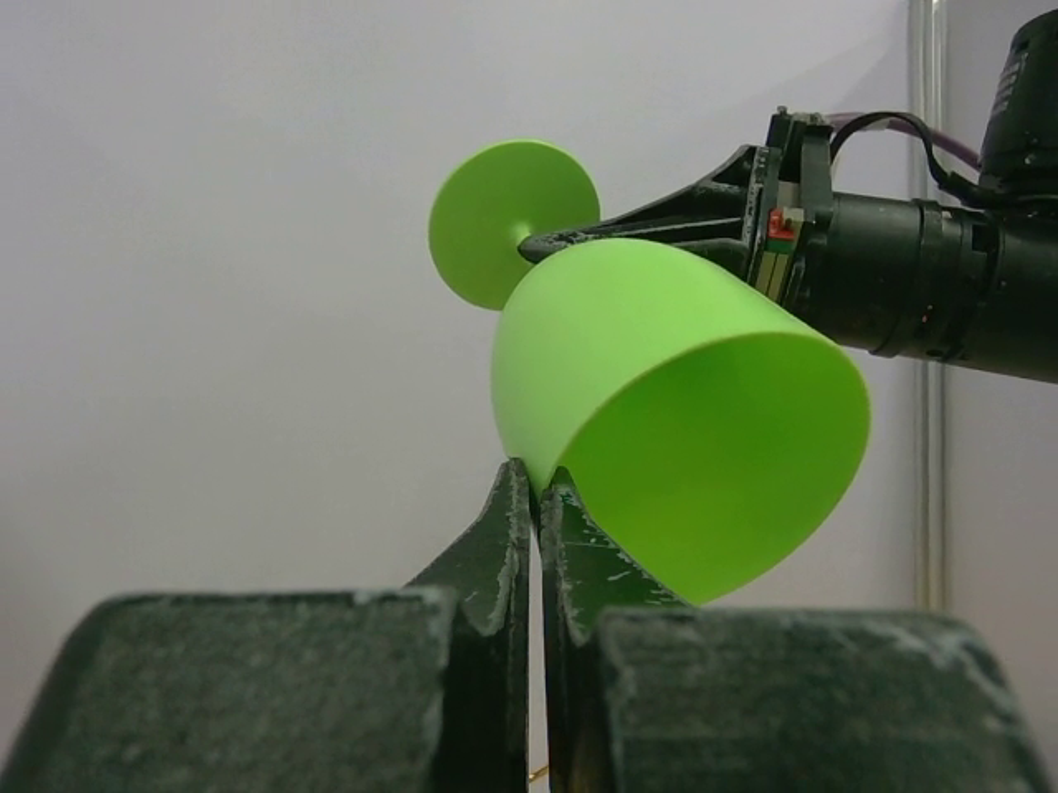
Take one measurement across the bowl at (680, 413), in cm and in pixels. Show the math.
True size ≈ 10.3 cm
Opposite edges: (513, 289), (823, 520)
Apparent size = √((823 − 513)² + (520 − 289)²) = 387 px
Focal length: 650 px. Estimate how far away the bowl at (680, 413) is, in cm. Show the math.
Depth = focal length × true size / apparent size = 650 × 10.3 / 387 = 17.3 cm
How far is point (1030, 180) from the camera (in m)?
0.217
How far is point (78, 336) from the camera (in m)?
0.516
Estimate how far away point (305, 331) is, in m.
0.581
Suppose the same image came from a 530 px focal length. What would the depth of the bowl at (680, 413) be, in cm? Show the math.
Depth = focal length × true size / apparent size = 530 × 10.3 / 387 = 14.1 cm
